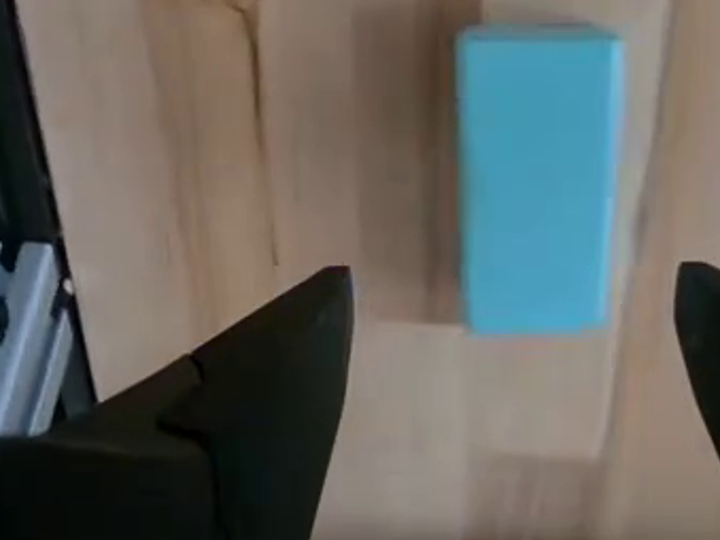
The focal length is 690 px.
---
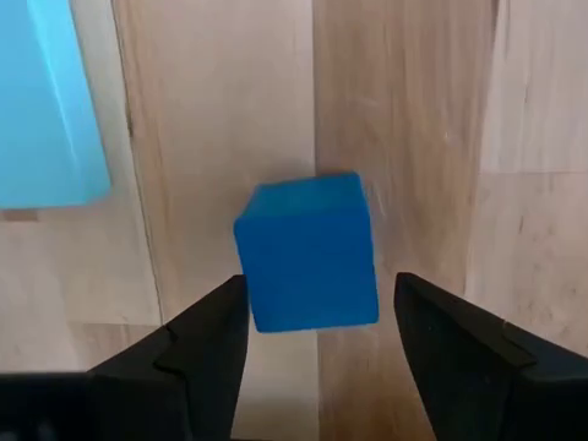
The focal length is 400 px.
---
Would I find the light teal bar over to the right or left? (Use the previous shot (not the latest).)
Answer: Right
